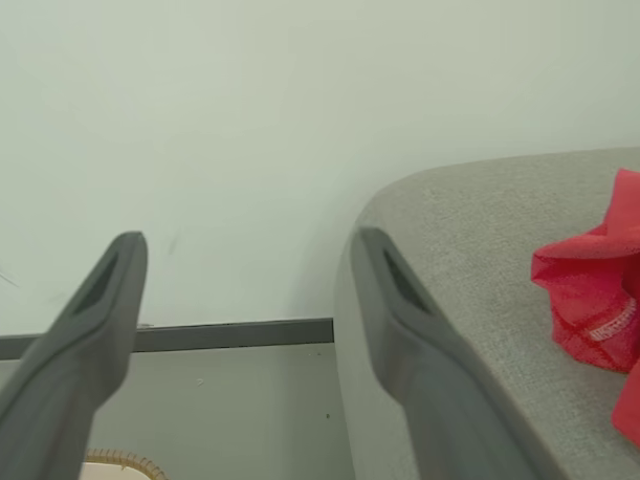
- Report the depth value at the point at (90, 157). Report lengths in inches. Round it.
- Depth: 22 in.
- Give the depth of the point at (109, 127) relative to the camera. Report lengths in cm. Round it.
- It's about 54 cm away.
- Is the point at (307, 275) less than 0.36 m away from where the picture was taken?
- nope
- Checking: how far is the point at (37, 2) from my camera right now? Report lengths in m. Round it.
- Its depth is about 0.46 m.
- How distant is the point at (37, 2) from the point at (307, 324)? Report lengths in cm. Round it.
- The distance is about 52 cm.
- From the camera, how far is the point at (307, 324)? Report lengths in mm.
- 741 mm, roughly.
